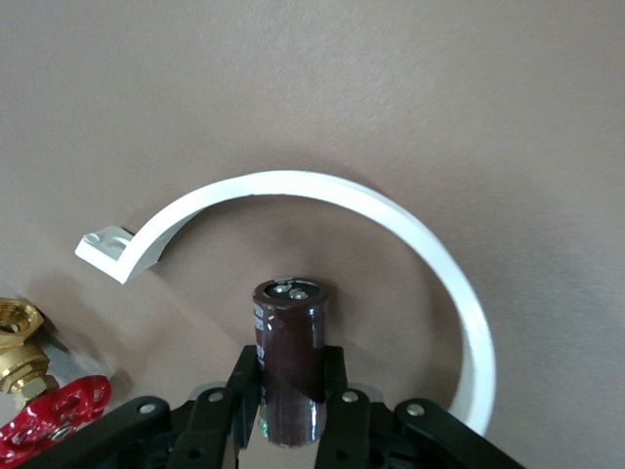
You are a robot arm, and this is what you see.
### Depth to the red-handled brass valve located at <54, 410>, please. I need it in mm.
about 161 mm

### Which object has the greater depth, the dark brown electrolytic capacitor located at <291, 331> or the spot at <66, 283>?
the spot at <66, 283>

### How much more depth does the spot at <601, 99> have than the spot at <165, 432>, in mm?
about 23 mm

